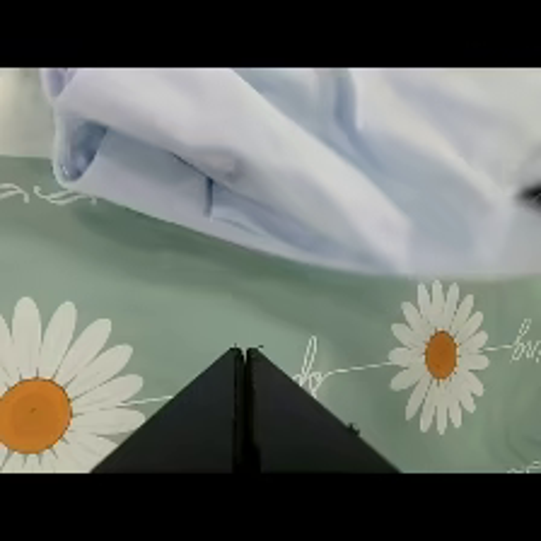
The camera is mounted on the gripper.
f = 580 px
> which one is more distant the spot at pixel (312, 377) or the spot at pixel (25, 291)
spot at pixel (312, 377)
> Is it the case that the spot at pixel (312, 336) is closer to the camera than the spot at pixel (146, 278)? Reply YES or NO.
NO.
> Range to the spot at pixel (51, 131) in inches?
11.8
